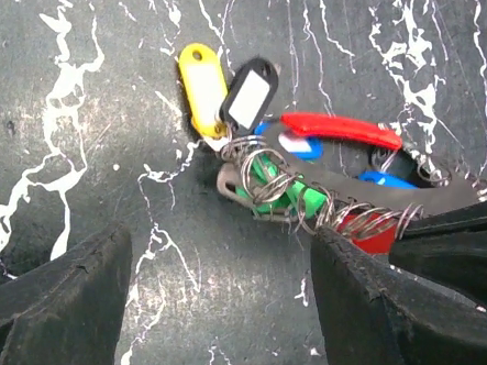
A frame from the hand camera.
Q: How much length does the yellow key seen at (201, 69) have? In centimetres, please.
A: 4.9 cm
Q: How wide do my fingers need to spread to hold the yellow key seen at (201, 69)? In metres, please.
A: 0.022 m
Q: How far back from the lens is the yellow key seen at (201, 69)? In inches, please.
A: 9.3 in
